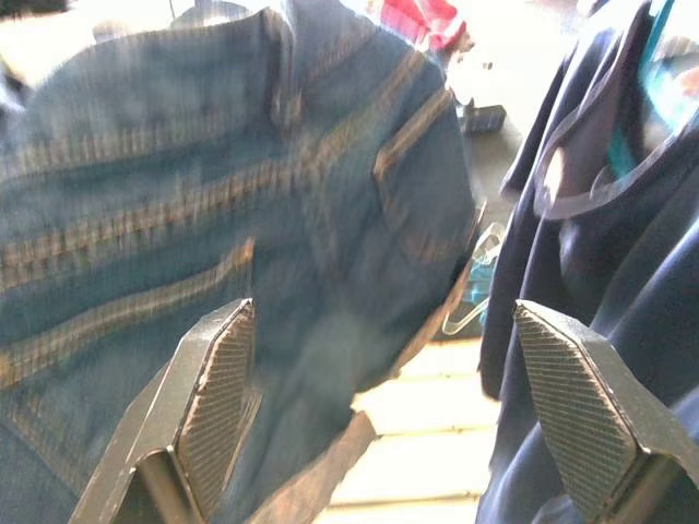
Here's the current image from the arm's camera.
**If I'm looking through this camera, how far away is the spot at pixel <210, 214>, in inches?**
8.2 in.

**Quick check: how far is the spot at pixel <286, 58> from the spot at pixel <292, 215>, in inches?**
3.1 in.

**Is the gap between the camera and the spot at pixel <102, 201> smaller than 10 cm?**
Nope.

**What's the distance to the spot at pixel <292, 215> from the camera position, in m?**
0.243 m.

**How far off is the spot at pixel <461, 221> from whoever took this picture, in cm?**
31.7 cm.

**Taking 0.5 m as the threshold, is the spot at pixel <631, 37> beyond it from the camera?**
Nope.

